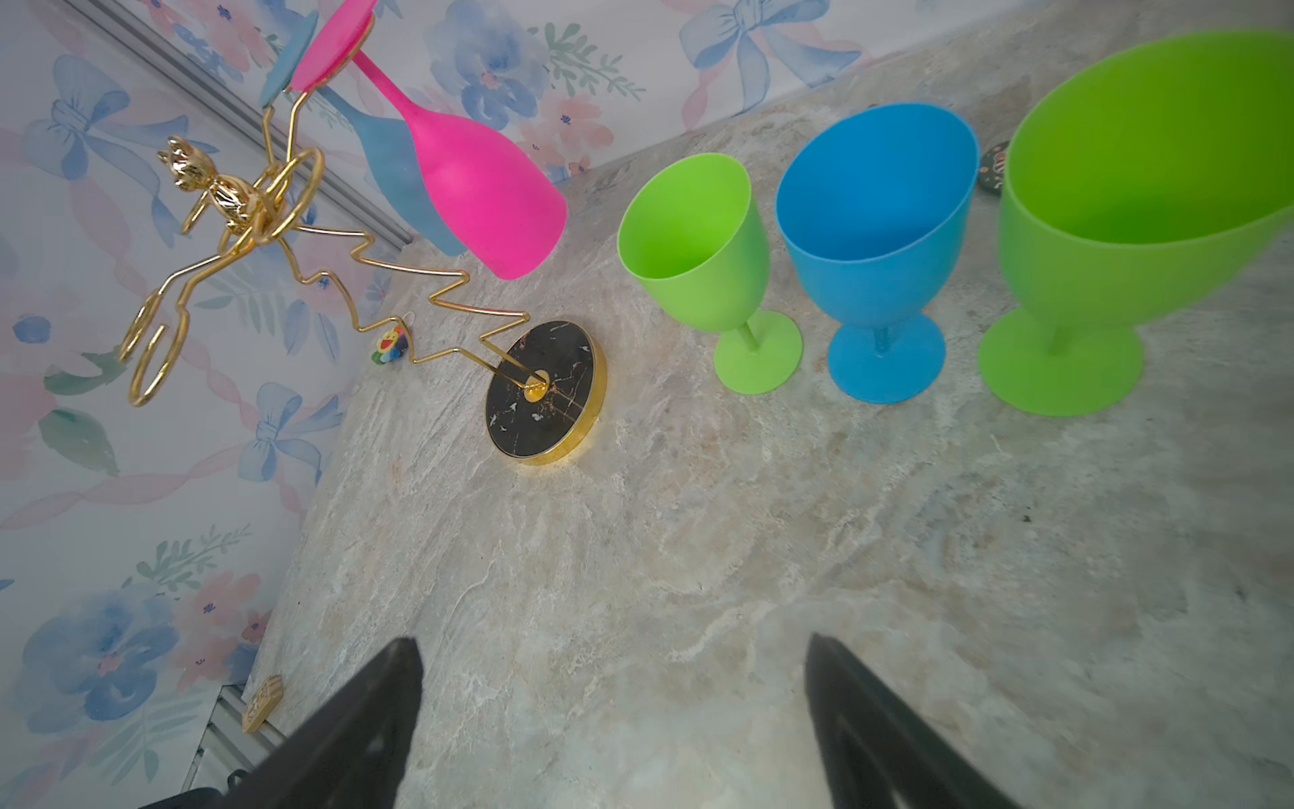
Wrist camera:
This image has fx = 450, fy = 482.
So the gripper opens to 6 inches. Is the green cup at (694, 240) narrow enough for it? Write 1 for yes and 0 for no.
1
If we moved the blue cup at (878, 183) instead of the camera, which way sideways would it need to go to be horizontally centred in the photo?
left
